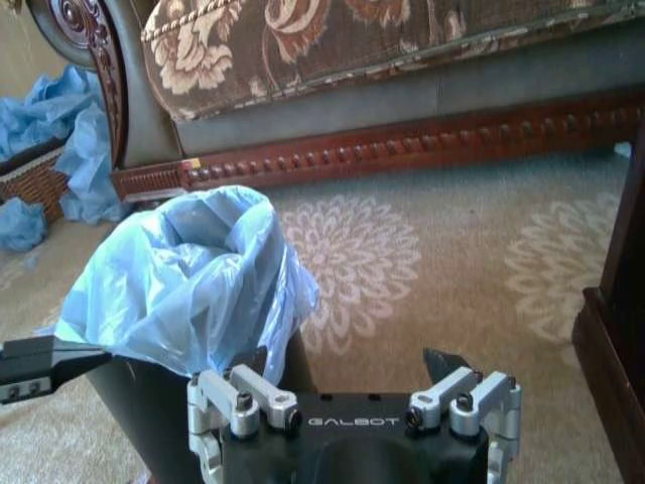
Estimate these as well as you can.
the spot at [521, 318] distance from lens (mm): 532
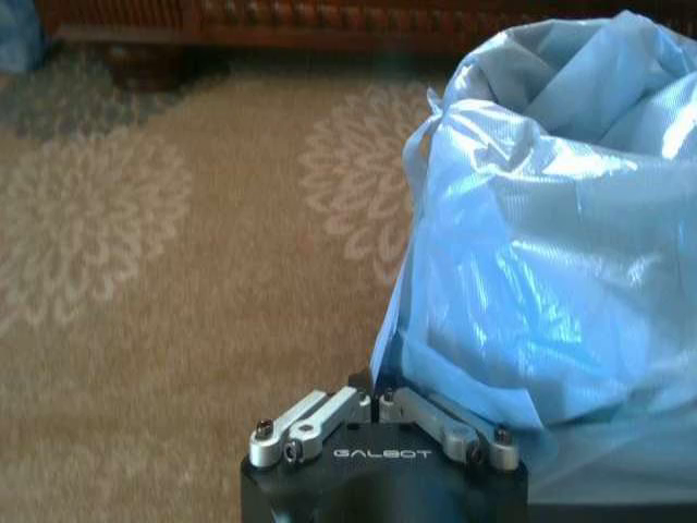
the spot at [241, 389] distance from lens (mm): 377
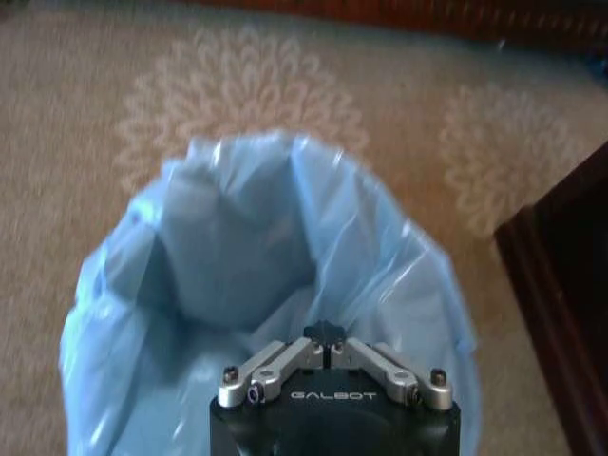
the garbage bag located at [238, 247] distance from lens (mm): 223
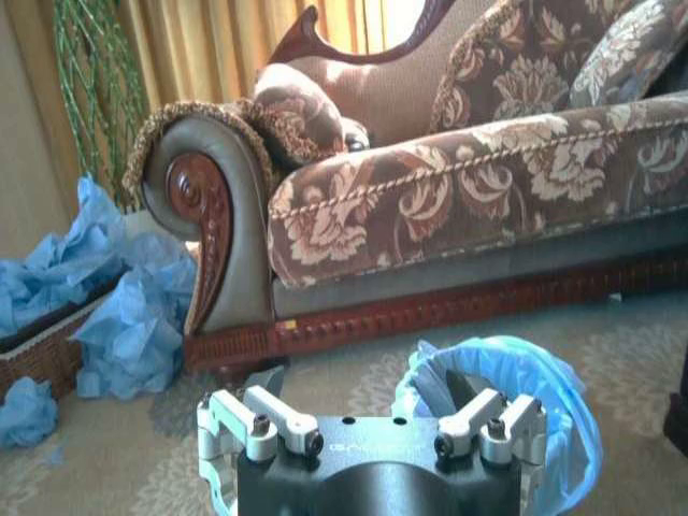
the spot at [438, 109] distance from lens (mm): 1476
